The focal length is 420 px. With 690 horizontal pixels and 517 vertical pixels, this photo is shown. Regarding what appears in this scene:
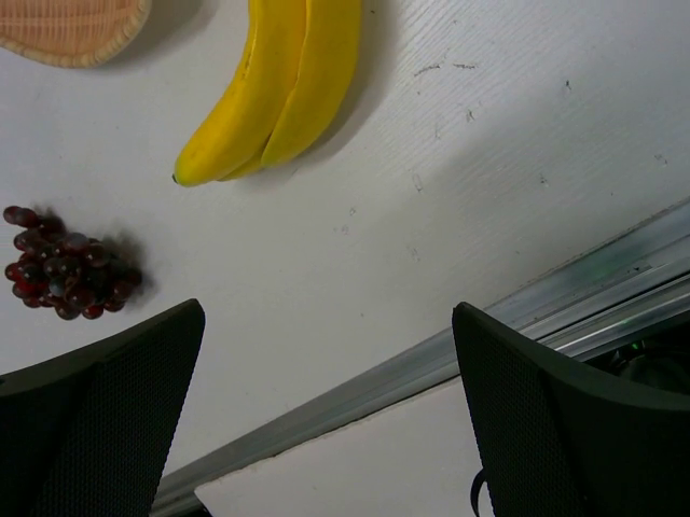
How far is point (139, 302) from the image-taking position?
17.24 inches

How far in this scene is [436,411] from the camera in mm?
321

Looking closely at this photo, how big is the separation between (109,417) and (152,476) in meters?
0.031

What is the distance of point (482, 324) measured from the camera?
11.9 cm

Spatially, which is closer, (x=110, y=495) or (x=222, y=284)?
(x=110, y=495)

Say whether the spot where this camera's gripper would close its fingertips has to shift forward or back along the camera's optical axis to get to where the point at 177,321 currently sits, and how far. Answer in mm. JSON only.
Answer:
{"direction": "back", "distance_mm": 22}

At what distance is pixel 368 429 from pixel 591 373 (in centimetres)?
29.6

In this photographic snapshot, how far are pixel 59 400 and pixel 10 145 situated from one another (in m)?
0.492

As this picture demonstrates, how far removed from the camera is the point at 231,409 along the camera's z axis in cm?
43.7

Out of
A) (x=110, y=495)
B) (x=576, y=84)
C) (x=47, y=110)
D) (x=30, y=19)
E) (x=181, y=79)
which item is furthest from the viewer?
(x=47, y=110)

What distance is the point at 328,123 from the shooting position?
10.15 inches

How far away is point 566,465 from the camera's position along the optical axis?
0.074 m

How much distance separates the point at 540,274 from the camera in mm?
257

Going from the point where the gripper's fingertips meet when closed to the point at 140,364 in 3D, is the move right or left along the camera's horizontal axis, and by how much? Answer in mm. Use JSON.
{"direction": "left", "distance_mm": 45}

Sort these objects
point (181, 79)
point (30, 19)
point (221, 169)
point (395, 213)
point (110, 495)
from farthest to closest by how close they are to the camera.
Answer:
point (30, 19) → point (181, 79) → point (395, 213) → point (221, 169) → point (110, 495)

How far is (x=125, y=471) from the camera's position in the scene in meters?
0.099

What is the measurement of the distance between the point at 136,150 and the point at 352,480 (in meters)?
0.354

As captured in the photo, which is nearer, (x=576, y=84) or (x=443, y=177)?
(x=576, y=84)

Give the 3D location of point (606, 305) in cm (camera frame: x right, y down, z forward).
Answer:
(15.6, 2.4, 25.0)

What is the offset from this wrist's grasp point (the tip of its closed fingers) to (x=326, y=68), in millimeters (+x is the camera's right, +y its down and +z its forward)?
(-4, -120, 72)

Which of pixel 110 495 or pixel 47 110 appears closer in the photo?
pixel 110 495

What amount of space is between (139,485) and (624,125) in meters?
0.256

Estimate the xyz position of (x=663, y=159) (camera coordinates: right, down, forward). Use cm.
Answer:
(16.1, -5.3, 21.1)

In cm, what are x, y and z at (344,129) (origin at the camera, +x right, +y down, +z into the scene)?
(-0.1, -8.9, 27.7)

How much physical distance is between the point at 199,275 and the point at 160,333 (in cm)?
28.1

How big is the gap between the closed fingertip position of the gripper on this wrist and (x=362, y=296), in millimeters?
170

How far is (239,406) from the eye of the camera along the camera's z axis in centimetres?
42.9
